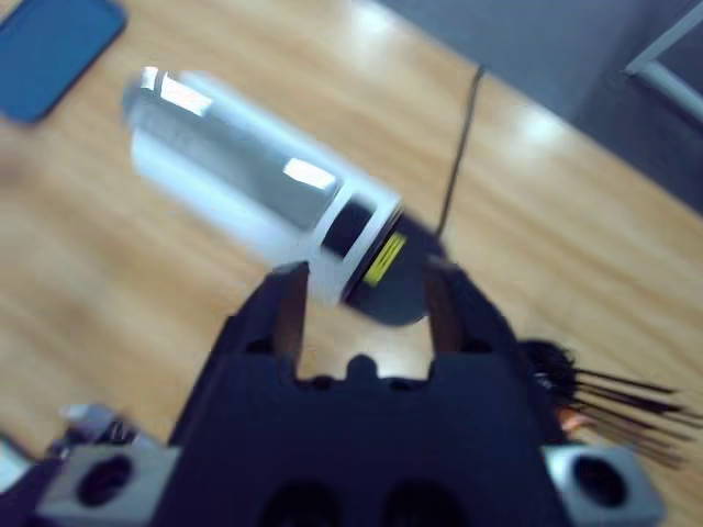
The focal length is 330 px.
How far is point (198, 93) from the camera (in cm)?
24.1
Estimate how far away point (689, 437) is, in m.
0.461
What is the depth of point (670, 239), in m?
0.492
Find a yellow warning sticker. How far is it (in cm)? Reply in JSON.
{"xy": [397, 240], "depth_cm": 29.0}
